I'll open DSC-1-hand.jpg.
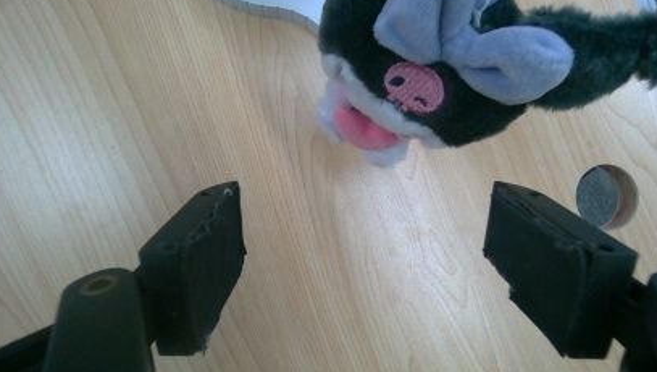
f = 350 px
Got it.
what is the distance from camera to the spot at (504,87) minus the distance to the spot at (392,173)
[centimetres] around -14.5 centimeters
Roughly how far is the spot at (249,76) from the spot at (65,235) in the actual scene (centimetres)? around 16.2 centimeters
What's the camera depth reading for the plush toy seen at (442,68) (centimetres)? around 11.2 centimeters
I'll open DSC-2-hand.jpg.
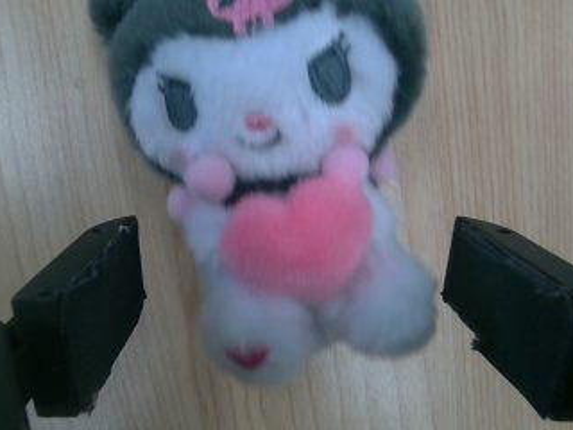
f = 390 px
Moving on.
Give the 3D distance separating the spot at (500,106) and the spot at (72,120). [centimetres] around 13.9 centimeters
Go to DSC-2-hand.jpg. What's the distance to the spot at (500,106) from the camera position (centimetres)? around 13.5 centimeters
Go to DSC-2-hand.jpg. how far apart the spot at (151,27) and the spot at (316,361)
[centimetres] around 10.7 centimeters
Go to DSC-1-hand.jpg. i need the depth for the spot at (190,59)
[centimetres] around 24.0 centimeters
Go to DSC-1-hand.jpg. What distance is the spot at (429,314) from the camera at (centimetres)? around 24.7 centimeters
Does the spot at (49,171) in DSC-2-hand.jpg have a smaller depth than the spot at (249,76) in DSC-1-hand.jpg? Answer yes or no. yes
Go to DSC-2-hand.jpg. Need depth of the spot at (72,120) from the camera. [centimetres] around 11.7 centimeters
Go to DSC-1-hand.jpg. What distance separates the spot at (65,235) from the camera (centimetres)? around 23.5 centimeters
